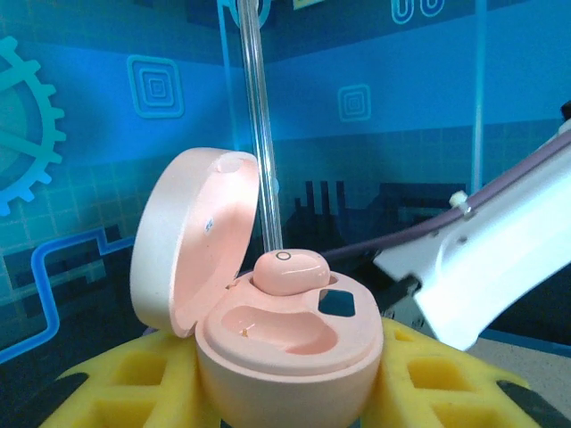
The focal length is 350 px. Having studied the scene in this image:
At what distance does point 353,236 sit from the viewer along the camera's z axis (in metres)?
0.84

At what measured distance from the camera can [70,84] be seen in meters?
0.56

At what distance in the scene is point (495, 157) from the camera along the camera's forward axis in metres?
0.63

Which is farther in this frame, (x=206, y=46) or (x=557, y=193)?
(x=206, y=46)

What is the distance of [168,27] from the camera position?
69.7 cm

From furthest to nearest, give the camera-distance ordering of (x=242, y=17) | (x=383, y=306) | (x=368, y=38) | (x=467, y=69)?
(x=242, y=17), (x=368, y=38), (x=467, y=69), (x=383, y=306)

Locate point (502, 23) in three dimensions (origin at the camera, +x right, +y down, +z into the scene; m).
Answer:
(0.366, -0.319, 0.578)

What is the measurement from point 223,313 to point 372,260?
6.72 inches

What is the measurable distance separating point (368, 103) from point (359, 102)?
0.061 feet

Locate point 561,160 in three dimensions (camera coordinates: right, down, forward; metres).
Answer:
(0.161, -0.031, 0.200)

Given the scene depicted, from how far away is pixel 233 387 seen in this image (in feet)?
0.19

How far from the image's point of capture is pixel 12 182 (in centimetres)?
49.9

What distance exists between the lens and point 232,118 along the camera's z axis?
2.777ft

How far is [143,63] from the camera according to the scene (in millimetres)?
656

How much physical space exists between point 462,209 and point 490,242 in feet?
0.10

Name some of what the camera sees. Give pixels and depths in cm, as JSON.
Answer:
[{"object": "lid", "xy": [192, 236], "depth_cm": 7.5}, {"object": "pale pink charging case", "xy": [290, 361], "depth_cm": 5.7}]

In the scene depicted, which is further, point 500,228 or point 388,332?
point 500,228

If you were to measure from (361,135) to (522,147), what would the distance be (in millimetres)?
302
